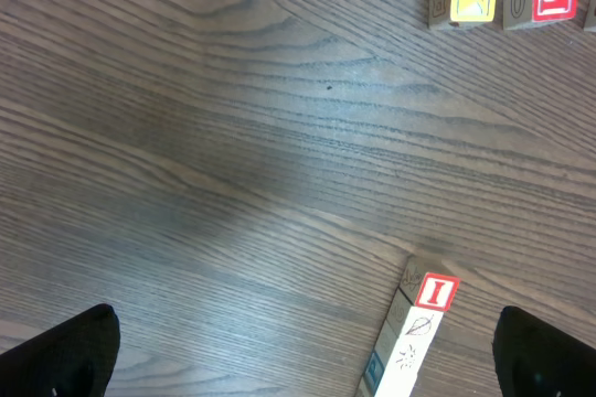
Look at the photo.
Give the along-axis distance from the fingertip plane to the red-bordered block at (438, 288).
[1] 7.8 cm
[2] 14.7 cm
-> 2
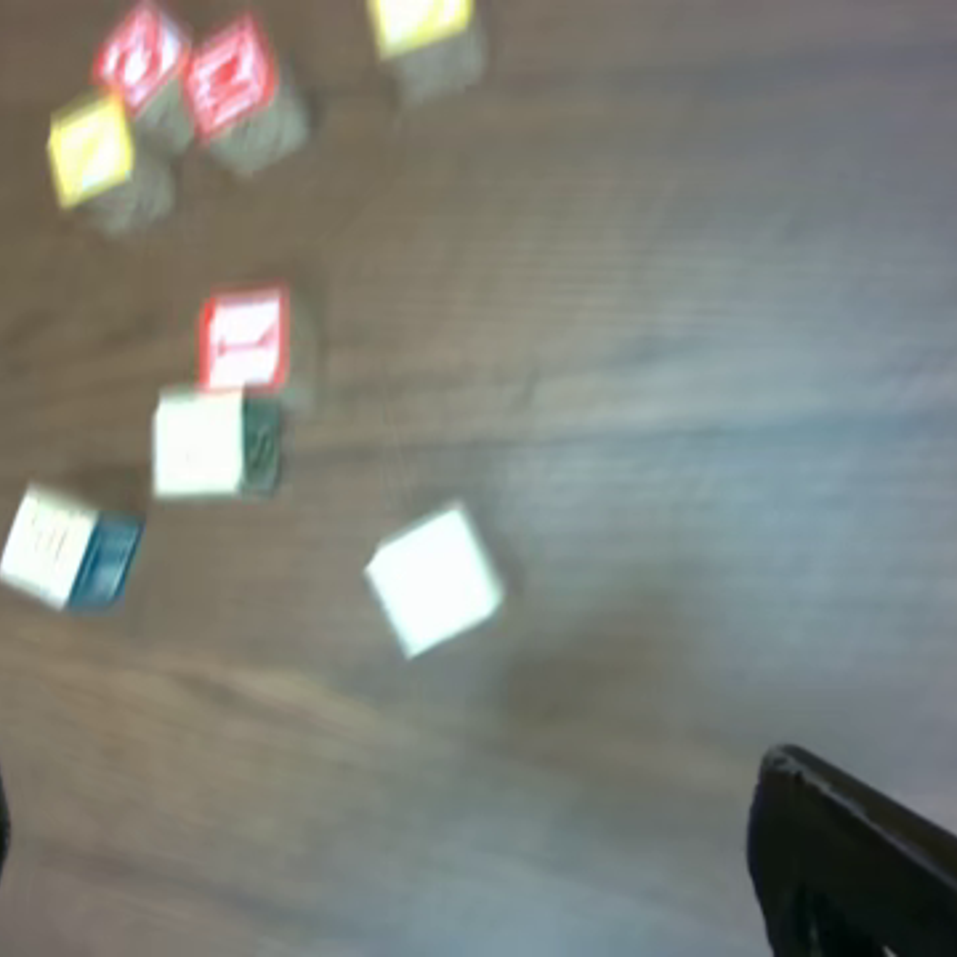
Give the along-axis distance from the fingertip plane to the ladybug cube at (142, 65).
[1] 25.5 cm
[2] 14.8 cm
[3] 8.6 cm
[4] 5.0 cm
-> 1
